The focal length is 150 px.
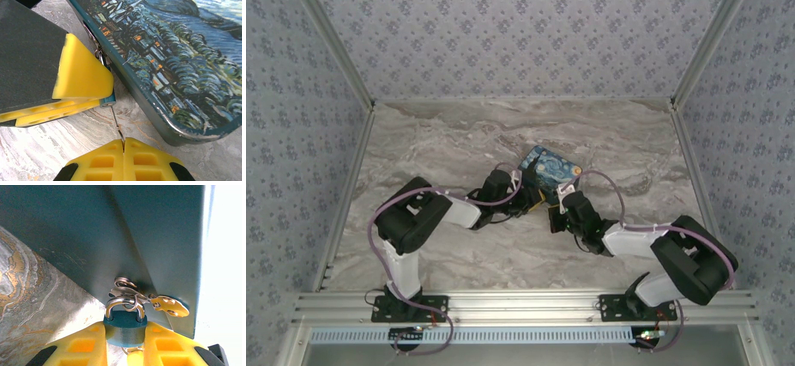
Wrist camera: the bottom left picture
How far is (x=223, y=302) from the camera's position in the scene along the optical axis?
0.500 meters

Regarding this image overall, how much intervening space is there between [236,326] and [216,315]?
0.209 feet

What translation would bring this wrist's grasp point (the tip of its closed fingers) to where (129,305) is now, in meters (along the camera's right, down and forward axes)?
(0.004, -0.015, 0.003)

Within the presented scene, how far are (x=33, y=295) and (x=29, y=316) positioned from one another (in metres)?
0.011

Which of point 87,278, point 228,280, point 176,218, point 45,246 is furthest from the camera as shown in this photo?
point 228,280

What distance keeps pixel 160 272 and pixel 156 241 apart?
0.016 metres

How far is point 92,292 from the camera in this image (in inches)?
4.19

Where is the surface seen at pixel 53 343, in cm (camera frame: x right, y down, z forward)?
(-3.0, 3.1, 6.6)

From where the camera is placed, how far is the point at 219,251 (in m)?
0.500

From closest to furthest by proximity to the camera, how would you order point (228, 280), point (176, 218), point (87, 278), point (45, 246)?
point (176, 218), point (45, 246), point (87, 278), point (228, 280)

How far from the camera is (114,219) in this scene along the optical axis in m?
0.043

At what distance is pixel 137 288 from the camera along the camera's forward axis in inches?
2.97

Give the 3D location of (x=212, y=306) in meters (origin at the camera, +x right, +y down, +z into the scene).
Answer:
(0.323, 0.109, 0.515)

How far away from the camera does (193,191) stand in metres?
0.030

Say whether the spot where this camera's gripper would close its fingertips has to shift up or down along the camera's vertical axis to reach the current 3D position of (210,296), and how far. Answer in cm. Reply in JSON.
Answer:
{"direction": "down", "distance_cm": 3.9}

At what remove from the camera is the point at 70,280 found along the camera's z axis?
0.097 m

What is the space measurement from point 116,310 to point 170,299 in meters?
0.037

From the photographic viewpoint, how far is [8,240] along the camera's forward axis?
63 millimetres

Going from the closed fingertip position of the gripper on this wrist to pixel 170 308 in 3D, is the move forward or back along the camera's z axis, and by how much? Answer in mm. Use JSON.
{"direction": "back", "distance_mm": 18}

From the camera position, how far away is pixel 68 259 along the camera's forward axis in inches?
2.84

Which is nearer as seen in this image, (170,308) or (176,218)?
(176,218)

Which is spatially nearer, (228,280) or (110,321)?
(110,321)

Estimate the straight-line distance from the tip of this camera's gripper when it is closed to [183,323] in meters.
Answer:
0.038

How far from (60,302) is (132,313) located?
0.149 ft

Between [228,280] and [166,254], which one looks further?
[228,280]

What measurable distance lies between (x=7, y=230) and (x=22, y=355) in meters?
0.062

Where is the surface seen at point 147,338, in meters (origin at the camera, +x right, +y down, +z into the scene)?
(0.013, 0.030, 0.070)
